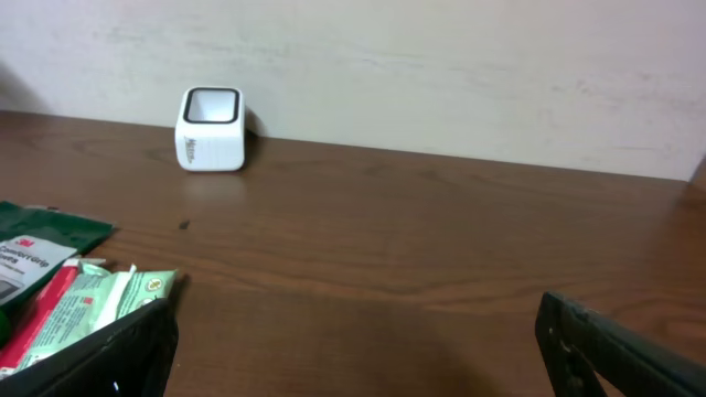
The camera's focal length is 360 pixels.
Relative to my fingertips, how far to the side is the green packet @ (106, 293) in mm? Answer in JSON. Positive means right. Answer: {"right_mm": -185}
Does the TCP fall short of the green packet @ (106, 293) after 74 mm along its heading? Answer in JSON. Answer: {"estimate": true}
